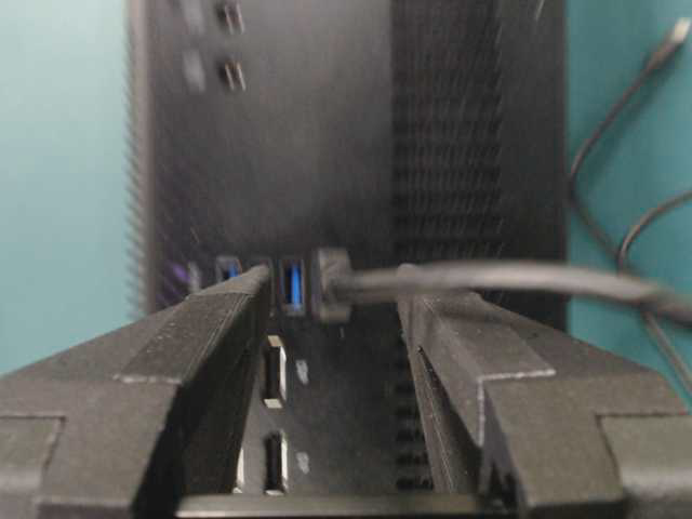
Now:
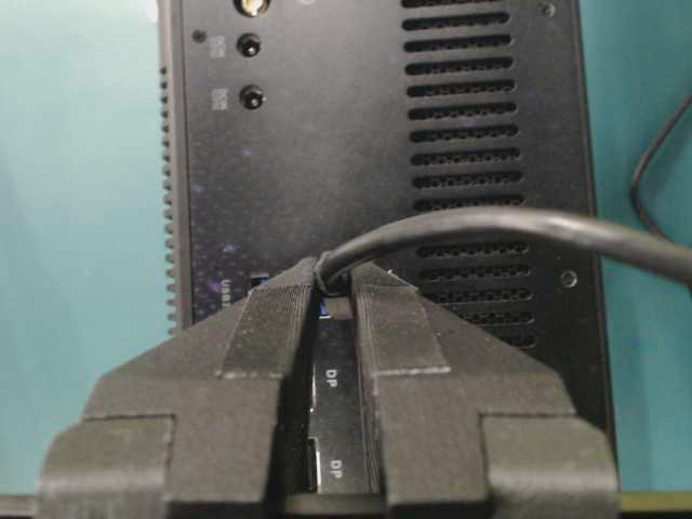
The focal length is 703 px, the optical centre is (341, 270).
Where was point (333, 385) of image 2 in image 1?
[303, 379]
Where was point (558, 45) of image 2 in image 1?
[543, 44]
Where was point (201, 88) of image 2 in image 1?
[174, 63]
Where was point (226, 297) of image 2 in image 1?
[192, 281]
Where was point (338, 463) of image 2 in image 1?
[305, 456]
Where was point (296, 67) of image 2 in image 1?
[276, 48]
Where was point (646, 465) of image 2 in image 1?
hidden
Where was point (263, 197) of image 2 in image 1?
[236, 183]
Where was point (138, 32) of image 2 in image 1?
out of view
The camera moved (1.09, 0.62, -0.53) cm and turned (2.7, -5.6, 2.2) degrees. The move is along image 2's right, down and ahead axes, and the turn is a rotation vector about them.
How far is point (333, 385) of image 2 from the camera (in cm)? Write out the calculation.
In image 1: (303, 379)
Lens distortion: small
Without the rotation = (303, 379) rotated by (-2.7, 5.6, -2.2) degrees = (377, 413)
Disparity in x = 377 - 333 = 44 px
Pixels from centre = 377 - 341 = 36 px
Depth = (focal length × move right - pixels from centre × move ahead) / disparity = (703 × 1.09 - 36 × (-0.53)) / 44 = (766.27 - (-19.08)) / 44 = 785.35 / 44 = 17.8 cm
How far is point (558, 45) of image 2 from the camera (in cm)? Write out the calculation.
In image 1: (543, 44)
Lens distortion: small
Without the rotation = (543, 44) rotated by (-2.7, 5.6, -2.2) degrees = (608, 64)
Disparity in x = 608 - 558 = 50 px
Pixels from centre = 608 - 341 = 267 px
Depth = (focal length × move right - pixels from centre × move ahead) / disparity = (703 × 1.09 - 267 × (-0.53)) / 50 = (766.27 - (-141.51)) / 50 = 907.78 / 50 = 18.2 cm
